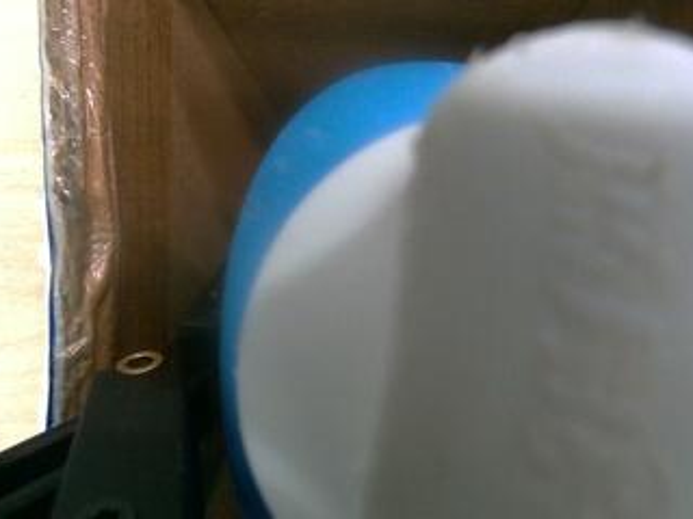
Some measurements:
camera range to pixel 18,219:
9.8 inches
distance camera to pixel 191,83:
3.9 inches
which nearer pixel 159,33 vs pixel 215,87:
Pixel 159,33
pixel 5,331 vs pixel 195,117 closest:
Pixel 195,117
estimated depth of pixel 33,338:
9.7 inches
